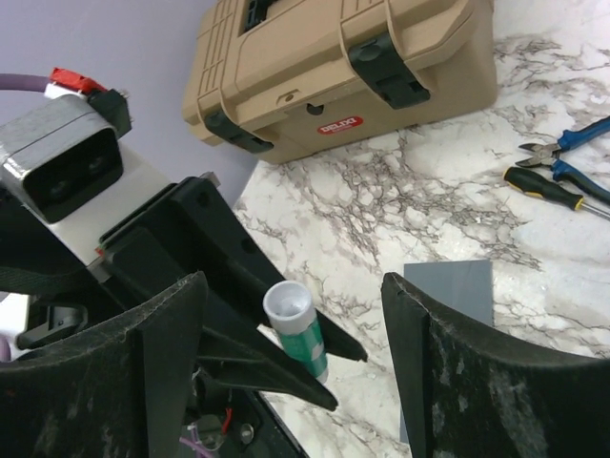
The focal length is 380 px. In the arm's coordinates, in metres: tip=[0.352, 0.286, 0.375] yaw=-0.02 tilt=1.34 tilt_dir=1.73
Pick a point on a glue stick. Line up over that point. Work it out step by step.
Glue stick: at (289, 307)
Spot straight below the gripper: (303, 283)
Gap right in the image ~ -0.007 m
Gap up in the image ~ -0.009 m
Image right, in the arm's axes = (cos(yaw), sin(yaw)) = (cos(-0.02), sin(-0.02)) = (1.000, -0.020)
Image up, in the arm's axes = (-sin(yaw), cos(yaw)) = (0.020, 1.000)
Move = gap right * image right + gap up * image up = -0.007 * (1.000, -0.020) + (-0.009) * (0.020, 1.000) = (-0.007, -0.009) m
New position = tip + move = (0.352, 0.286) + (-0.007, -0.009) = (0.345, 0.277) m
Length of the move = sqrt((-0.007)**2 + (-0.009)**2) = 0.011 m
Already lined up (within 0.02 m)? 0.011 < 0.02, so yes
